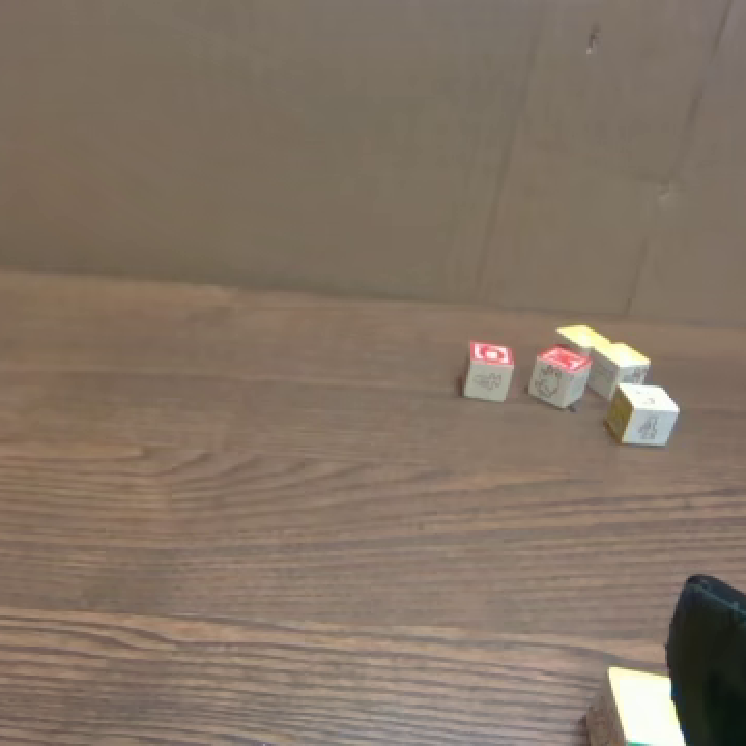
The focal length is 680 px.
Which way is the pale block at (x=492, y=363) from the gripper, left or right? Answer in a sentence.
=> The pale block at (x=492, y=363) is positioned to the gripper's right.
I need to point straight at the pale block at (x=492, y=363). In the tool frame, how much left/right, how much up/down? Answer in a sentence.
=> The in-plane displacement from the gripper axis to the pale block at (x=492, y=363) amounts to 12.7 centimeters to the right and 12.6 centimeters down.
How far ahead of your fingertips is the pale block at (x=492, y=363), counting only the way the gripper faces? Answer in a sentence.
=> The gripper's remaining advance to be level with the pale block at (x=492, y=363) is 35.1 centimeters.
